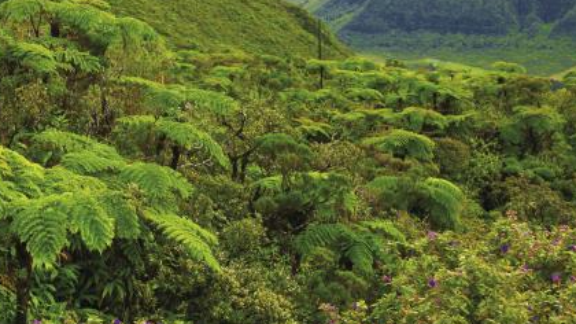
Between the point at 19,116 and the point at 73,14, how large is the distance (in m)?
4.18

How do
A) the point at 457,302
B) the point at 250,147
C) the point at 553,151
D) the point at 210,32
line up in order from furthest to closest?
the point at 210,32, the point at 553,151, the point at 250,147, the point at 457,302

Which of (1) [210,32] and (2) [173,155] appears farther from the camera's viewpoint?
(1) [210,32]

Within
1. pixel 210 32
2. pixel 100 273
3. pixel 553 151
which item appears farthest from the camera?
pixel 210 32

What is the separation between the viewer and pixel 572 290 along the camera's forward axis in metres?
5.86

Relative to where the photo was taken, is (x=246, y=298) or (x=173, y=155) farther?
(x=173, y=155)

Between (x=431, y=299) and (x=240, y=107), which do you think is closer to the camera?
(x=431, y=299)

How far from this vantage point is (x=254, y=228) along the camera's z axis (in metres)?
9.86

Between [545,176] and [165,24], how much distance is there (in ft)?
98.6

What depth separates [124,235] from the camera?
268 inches

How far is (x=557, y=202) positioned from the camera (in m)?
17.9

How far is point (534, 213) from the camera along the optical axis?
17849mm

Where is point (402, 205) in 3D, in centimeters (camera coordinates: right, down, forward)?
(233, 88, 1316)

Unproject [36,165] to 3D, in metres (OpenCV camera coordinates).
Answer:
(-2.90, 0.04, 7.14)

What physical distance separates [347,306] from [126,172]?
148 inches

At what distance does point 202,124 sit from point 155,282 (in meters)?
3.99

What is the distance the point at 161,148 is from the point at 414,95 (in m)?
15.2

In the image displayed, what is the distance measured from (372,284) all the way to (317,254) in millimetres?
961

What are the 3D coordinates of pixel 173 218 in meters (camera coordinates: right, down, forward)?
(-1.43, 0.71, 7.86)

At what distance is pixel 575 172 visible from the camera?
891 inches

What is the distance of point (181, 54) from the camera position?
26.4 meters

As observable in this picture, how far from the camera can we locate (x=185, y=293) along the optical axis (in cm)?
868

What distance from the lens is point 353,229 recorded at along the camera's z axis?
1036 centimetres
